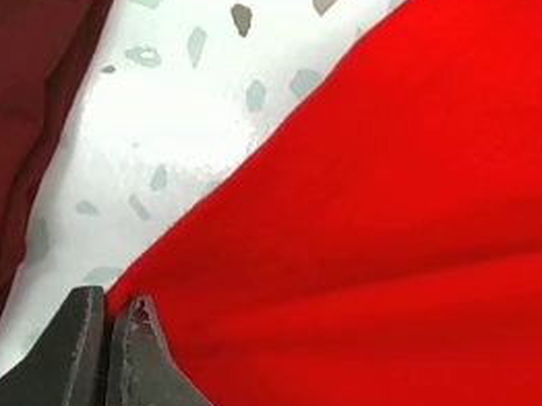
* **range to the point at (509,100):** 27.7 cm.
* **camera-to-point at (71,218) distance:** 29.0 cm.
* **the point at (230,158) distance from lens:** 29.0 cm.
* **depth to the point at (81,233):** 29.0 cm.
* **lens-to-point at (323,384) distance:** 26.9 cm.
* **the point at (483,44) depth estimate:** 27.7 cm.
